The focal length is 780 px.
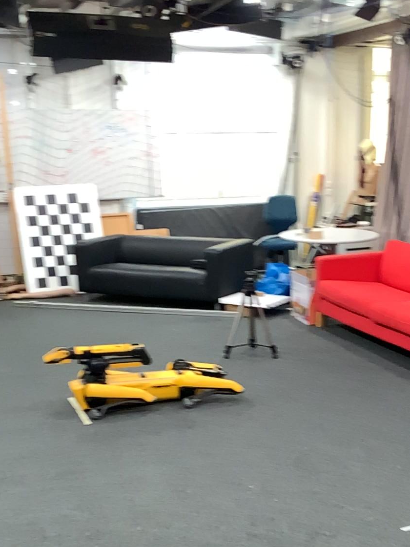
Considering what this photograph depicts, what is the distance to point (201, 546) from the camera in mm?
3155

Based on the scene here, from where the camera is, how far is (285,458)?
4.04 metres

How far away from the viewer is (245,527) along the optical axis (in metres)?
3.30

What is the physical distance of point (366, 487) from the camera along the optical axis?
3666 mm

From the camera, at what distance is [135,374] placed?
4.95 m

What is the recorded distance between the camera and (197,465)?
3983mm

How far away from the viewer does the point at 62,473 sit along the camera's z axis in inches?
155
